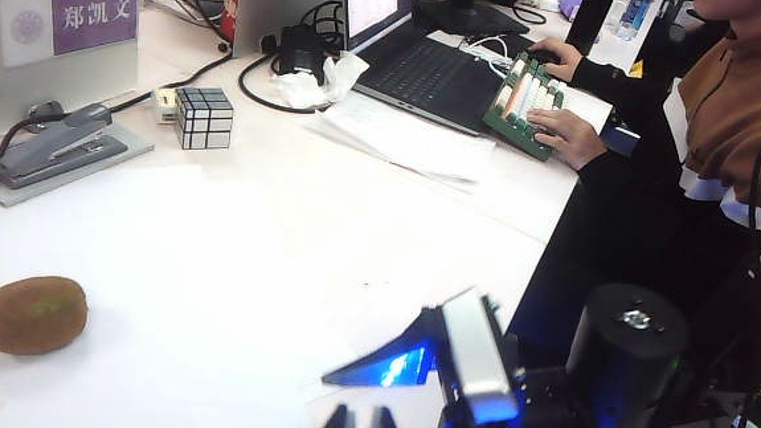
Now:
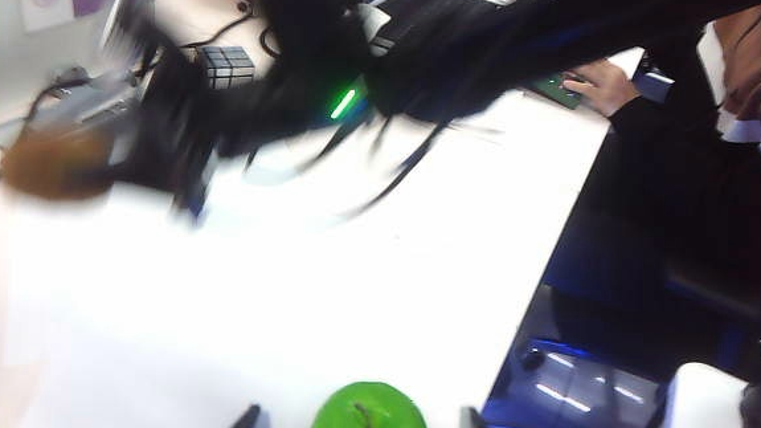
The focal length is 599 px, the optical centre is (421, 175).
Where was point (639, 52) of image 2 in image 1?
[608, 107]
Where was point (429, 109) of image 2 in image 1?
moved
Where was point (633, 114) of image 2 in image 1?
[600, 168]
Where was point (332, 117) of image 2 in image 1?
moved
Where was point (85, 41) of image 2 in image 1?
[63, 77]
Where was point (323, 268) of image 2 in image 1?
[290, 314]
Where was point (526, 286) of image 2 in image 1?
hidden
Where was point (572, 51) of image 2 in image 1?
moved
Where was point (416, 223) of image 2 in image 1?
[385, 270]
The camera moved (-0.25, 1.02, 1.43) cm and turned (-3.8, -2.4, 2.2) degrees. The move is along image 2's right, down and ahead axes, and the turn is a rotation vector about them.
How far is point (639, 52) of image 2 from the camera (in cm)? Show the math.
In image 1: (608, 107)
Lens distortion: small
Without the rotation = (608, 107) rotated by (3.8, 2.4, -2.2) degrees = (634, 57)
Shift in x = 634 - 639 = -5 px, too small to triangulate
Depth ≈ 129.7 cm
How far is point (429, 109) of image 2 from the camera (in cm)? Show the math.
In image 1: it moved, so can't triangulate
Depth ≈ 37.9 cm
